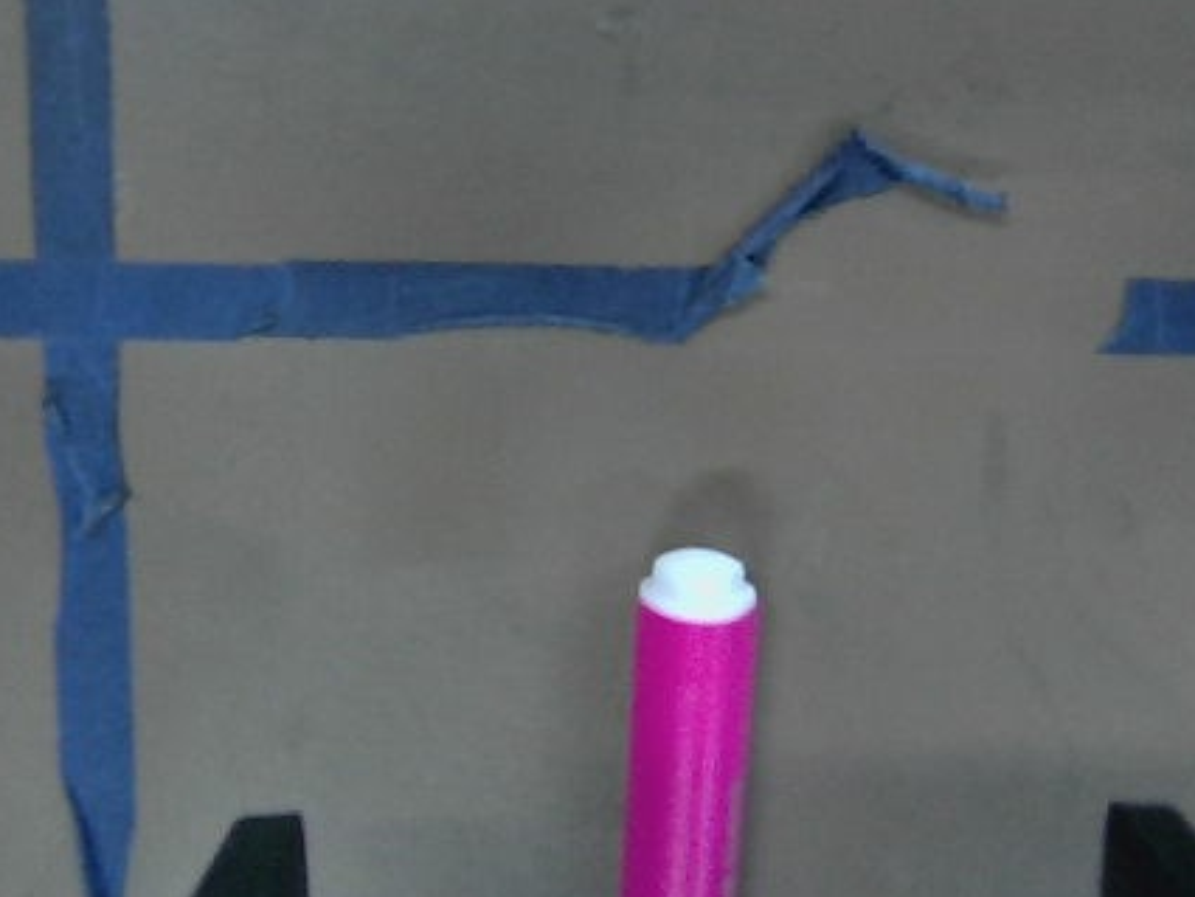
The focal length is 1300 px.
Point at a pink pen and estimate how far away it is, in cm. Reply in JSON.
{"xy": [698, 603], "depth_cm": 16.5}
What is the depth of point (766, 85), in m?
0.166
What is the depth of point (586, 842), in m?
0.182
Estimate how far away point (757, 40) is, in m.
0.165
